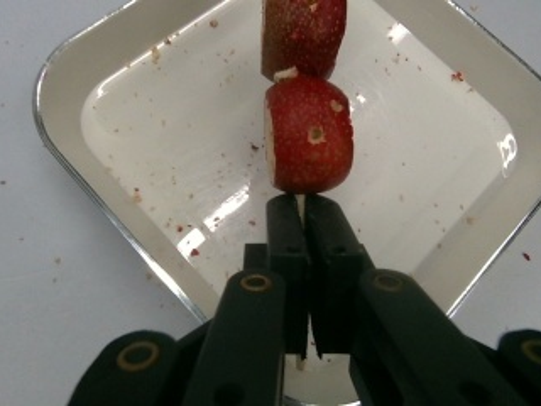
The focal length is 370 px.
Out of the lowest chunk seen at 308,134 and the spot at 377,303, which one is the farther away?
the lowest chunk seen at 308,134
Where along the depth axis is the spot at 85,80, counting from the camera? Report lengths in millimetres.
130 mm
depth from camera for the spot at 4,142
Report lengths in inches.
5.1 in
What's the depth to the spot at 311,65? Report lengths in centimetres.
9.5 cm
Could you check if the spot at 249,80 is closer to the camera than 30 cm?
yes
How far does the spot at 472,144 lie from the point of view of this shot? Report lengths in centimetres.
14.9 cm
